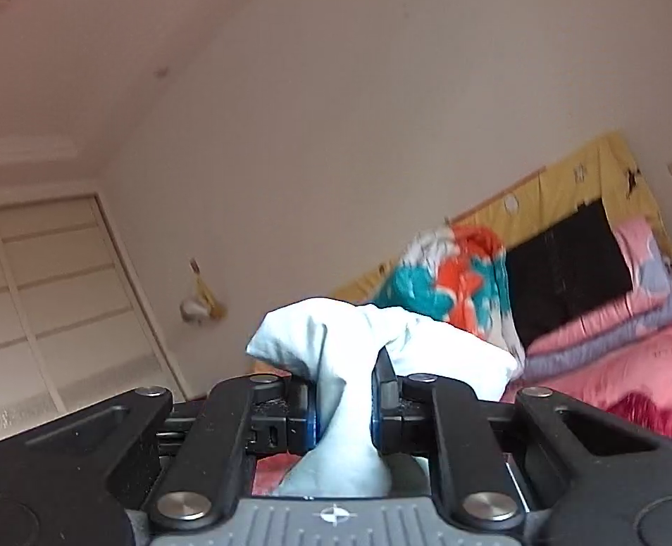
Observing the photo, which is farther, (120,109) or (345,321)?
(120,109)

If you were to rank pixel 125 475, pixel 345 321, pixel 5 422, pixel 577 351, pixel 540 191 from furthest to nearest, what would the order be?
pixel 5 422 → pixel 540 191 → pixel 577 351 → pixel 345 321 → pixel 125 475

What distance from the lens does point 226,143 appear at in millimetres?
2512

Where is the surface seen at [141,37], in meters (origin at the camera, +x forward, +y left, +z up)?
(2.259, 0.961, 1.138)

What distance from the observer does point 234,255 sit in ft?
8.722

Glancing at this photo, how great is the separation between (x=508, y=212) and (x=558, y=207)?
189mm

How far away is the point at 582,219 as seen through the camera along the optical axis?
1.458m

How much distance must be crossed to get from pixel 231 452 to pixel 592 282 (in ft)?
4.691

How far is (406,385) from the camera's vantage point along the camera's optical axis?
4.04 inches

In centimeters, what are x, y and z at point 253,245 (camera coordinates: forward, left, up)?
(256.6, 40.5, 13.2)

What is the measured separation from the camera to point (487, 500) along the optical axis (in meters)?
0.061

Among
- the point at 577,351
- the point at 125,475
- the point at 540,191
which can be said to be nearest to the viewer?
the point at 125,475

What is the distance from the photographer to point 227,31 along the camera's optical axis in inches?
92.66

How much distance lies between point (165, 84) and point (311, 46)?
3.112ft

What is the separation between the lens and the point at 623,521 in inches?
2.07

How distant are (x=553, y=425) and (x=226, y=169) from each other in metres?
2.601

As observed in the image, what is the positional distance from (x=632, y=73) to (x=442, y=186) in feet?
2.724

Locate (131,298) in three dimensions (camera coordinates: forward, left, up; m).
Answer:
(3.136, 1.289, -0.175)

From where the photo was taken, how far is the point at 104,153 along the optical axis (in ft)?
9.617

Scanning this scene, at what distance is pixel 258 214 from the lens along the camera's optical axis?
2.503 meters

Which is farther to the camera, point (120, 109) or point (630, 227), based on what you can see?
point (120, 109)

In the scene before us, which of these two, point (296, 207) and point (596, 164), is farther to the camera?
point (296, 207)

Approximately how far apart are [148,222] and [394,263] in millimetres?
1662
